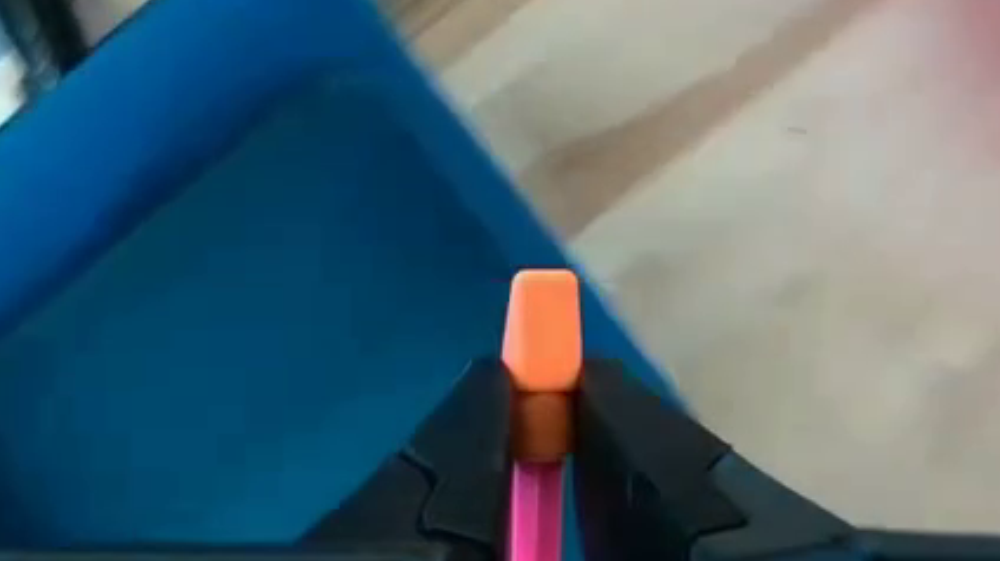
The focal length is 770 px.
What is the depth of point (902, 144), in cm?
20.0
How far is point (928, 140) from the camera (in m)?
0.199
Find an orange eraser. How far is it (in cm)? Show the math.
Position in the image: (543, 328)
Edges: (542, 269), (542, 392)
Apparent span = 392 − 269 = 123 px
Real span ≈ 1.7 cm
Depth = focal length × real span / apparent span = 770 × 1.7 / 123 = 10.6 cm
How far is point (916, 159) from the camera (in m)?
0.200
